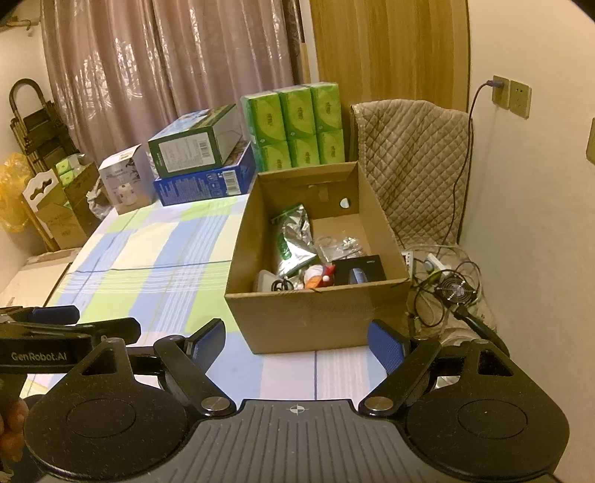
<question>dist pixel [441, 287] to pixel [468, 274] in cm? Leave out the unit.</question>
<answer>16.2</answer>
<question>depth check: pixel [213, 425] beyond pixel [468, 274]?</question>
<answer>No.</answer>
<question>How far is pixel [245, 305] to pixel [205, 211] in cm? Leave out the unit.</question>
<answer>47.9</answer>
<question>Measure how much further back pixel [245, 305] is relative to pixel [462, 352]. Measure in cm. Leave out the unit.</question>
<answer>23.5</answer>
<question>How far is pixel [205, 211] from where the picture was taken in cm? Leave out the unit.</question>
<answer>71.7</answer>
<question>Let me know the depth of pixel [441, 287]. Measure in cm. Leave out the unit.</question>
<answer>77.8</answer>
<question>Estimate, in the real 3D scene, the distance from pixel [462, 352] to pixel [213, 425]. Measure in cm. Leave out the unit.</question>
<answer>8.0</answer>
